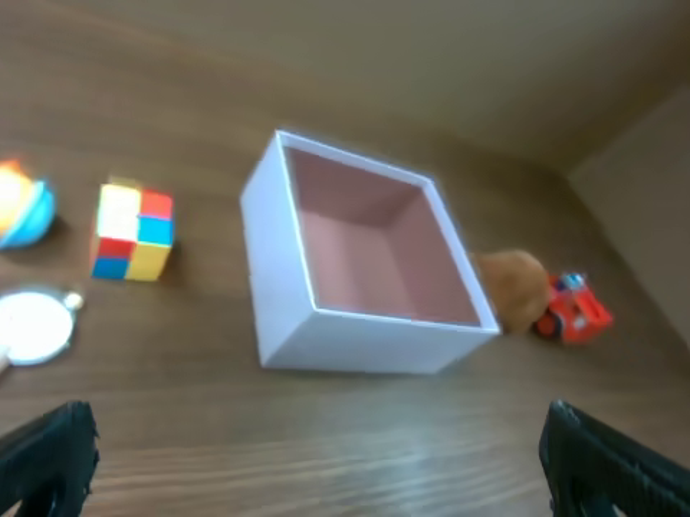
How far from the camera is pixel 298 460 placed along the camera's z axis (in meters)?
0.339

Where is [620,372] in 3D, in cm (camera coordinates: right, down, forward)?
(38.0, 15.8, 66.2)

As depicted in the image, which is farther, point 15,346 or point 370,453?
point 370,453

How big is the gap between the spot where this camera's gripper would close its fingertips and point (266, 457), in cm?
26.2

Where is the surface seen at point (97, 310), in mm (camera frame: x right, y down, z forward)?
(-178, 38, 325)

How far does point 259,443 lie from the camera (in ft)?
1.086

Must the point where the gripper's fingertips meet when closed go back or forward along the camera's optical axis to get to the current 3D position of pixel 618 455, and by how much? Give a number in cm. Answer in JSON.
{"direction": "back", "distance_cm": 2.2}

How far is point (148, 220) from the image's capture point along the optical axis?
0.334 metres

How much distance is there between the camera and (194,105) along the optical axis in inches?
20.60

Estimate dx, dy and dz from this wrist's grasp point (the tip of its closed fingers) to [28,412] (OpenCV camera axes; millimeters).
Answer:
(-183, 58, 171)

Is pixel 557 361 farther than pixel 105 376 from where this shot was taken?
Yes

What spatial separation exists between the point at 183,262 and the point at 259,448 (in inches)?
6.46

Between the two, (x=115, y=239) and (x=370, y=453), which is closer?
(x=115, y=239)

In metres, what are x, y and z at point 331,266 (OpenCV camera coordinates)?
(-0.015, 0.008, 0.479)

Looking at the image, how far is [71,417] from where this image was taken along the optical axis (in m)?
0.084

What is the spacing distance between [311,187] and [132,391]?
26.1cm

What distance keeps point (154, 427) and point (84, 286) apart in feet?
0.379

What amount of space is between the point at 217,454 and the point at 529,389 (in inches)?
14.45

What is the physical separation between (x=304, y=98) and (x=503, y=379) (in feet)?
1.477

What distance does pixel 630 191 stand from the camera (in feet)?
3.196

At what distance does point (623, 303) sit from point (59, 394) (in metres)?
0.837

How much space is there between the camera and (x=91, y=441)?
0.092 metres

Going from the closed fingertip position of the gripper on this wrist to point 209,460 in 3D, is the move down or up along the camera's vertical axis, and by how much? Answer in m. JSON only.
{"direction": "down", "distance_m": 0.101}

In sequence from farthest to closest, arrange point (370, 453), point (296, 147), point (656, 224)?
point (656, 224)
point (296, 147)
point (370, 453)

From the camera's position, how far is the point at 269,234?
0.386 metres

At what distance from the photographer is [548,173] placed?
100.8cm

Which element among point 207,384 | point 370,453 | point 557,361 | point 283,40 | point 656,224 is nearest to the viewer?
point 207,384
